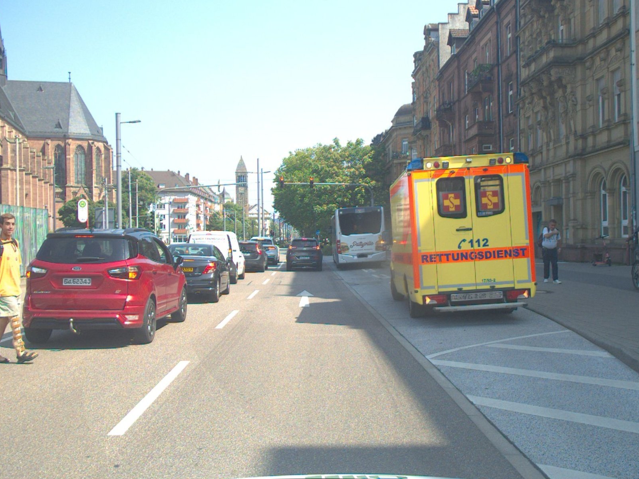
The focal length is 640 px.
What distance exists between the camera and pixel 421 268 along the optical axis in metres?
11.0

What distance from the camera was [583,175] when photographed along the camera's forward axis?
30087 mm

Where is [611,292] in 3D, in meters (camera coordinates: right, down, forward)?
(6.92, 1.20, 15.28)

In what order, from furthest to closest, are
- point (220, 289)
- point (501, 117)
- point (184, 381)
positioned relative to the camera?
point (501, 117), point (220, 289), point (184, 381)

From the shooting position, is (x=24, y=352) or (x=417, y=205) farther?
(x=417, y=205)

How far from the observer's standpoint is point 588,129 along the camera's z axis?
29.6 meters

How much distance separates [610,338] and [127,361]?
6113mm

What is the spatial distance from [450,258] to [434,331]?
1.28 m

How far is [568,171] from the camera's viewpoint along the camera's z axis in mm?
31389

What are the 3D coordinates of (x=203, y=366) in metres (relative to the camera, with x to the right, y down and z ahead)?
(-1.36, 1.43, 7.61)

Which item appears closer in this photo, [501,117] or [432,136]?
[501,117]

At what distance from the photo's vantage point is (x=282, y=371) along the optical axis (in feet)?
24.2

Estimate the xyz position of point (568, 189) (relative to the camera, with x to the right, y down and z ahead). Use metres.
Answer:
(12.25, -2.35, 31.70)

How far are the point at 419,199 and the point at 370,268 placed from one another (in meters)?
21.8

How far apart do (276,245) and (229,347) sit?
107 ft

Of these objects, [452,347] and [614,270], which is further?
[614,270]

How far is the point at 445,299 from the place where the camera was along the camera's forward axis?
11.1m

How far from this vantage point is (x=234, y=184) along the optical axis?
49.1 m

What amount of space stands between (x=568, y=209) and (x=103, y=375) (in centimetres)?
2864

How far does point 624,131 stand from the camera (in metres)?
26.4

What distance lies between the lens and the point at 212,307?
47.7ft

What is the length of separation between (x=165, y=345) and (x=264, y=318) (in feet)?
11.7

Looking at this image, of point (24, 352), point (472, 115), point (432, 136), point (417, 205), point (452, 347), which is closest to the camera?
point (24, 352)
